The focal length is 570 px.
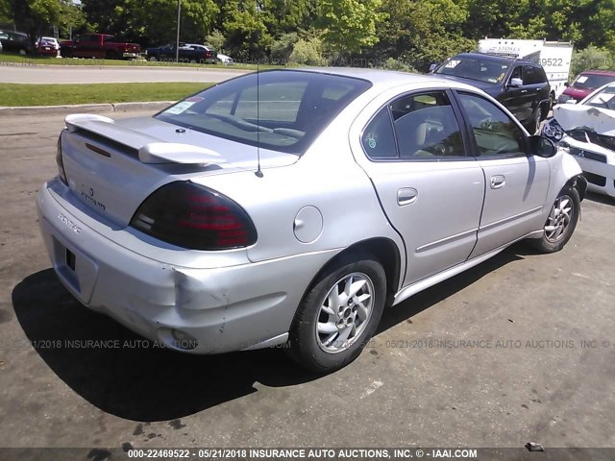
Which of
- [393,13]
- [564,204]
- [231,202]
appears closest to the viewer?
[231,202]

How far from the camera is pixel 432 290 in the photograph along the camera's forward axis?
4.43m

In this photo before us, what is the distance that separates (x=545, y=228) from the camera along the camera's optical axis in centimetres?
515

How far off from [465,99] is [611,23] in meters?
48.8

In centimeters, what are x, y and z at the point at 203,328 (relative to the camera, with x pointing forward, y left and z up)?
(252, 46, -44)

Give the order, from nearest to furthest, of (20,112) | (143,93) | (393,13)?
(20,112), (143,93), (393,13)

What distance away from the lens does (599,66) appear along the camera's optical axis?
37.2 meters

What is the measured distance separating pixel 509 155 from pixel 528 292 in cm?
112

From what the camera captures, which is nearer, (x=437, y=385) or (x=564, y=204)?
(x=437, y=385)

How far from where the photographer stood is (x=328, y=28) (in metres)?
34.0

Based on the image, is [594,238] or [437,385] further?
[594,238]

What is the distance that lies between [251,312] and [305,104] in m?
1.44

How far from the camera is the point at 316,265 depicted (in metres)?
2.81

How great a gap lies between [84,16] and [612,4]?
146ft

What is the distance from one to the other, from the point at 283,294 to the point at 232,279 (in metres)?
0.32

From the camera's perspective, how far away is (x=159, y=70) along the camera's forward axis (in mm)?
27234

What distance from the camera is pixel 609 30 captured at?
148ft

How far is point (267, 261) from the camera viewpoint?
262 centimetres

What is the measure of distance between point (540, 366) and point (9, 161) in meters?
6.38

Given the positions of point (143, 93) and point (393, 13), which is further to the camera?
point (393, 13)

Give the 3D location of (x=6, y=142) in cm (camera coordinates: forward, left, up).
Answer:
(807, 428, 125)

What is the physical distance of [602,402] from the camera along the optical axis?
10.4 ft

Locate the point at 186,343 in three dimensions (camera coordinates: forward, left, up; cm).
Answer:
(256, 54, -51)
